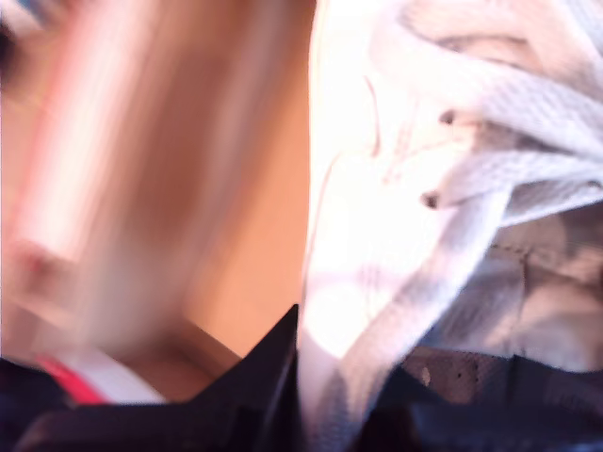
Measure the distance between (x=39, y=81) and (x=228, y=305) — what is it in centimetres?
41.3

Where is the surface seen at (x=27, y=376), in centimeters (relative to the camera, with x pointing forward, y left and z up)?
(30.2, 19.6, -10.6)

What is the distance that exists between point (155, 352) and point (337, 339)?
13.74 inches

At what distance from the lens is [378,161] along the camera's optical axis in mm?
94

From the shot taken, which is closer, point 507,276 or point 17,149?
point 507,276

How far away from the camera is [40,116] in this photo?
21.06 inches

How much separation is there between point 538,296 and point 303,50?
0.284 meters

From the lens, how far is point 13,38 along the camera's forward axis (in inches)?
21.58

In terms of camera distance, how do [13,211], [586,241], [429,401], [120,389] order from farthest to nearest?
[13,211]
[120,389]
[586,241]
[429,401]

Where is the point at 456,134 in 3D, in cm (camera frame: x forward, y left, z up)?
(8.7, -3.0, 1.9)

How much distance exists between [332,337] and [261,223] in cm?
28.3

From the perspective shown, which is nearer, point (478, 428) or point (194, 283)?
point (478, 428)

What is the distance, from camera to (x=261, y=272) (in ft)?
1.177

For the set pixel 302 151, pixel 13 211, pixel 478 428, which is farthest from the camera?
pixel 13 211

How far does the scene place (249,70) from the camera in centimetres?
35.8

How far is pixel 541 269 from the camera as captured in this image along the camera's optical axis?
17.1 centimetres

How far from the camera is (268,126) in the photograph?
37.8cm

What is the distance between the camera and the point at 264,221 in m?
0.366

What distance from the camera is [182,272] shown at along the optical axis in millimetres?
390

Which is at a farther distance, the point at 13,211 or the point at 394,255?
the point at 13,211

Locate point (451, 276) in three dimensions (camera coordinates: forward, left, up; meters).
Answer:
(0.081, -0.027, -0.010)

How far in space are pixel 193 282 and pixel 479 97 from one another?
345 millimetres
